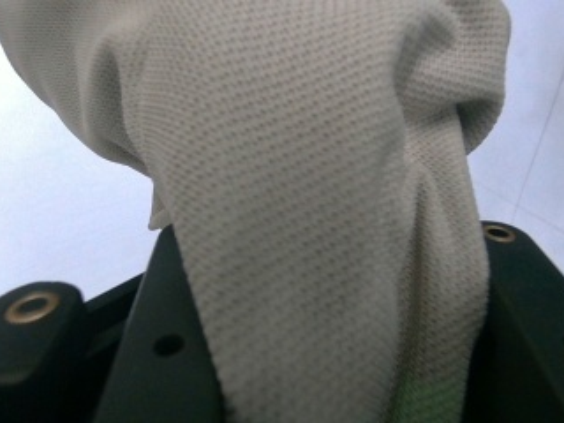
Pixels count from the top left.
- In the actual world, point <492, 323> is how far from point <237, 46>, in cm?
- 6.2 cm
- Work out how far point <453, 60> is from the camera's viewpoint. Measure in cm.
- 6.7 cm
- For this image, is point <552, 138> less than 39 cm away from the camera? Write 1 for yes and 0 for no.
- 1
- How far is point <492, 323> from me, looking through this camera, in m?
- 0.063 m
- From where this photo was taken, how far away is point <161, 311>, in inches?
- 2.5 in
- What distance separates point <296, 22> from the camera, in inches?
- 2.4 in
